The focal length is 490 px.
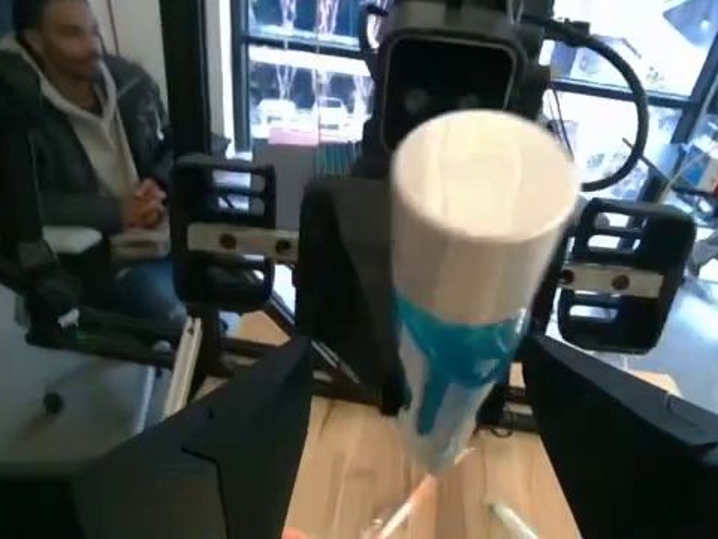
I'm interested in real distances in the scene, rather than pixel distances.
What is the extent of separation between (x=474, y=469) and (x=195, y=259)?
572mm

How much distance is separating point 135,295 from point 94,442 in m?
0.59

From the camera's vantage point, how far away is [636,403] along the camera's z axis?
70mm

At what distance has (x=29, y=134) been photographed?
2.022 feet

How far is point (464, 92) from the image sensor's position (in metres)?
0.17

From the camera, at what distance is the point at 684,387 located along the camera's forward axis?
6.965 feet

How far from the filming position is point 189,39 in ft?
1.63

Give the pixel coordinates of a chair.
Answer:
(54, 241)

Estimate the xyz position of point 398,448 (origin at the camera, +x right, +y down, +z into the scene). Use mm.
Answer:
(55, 245, 661)

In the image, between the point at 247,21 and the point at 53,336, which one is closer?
the point at 53,336

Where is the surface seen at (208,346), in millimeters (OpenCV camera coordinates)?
(-218, 112, 714)

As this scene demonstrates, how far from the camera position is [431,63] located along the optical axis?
6.51 inches

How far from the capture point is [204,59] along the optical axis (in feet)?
1.68

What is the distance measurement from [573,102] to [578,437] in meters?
3.75

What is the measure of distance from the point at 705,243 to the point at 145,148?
2.90 meters

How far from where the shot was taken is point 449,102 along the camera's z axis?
176mm

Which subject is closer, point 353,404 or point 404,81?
point 404,81

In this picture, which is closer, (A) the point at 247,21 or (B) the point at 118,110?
(B) the point at 118,110
